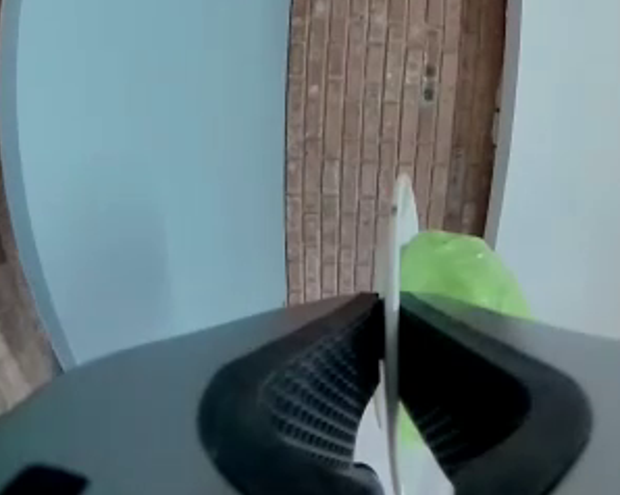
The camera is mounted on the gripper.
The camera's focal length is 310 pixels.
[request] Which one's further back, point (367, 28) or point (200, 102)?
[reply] point (367, 28)
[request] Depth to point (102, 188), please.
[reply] 26.1 centimetres
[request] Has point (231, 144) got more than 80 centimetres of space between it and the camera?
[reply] no
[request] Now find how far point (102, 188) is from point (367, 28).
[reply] 79.6 centimetres
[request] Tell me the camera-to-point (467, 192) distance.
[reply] 90.9 centimetres
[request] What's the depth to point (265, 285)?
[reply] 85.6 centimetres
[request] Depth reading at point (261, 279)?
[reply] 81.7 centimetres
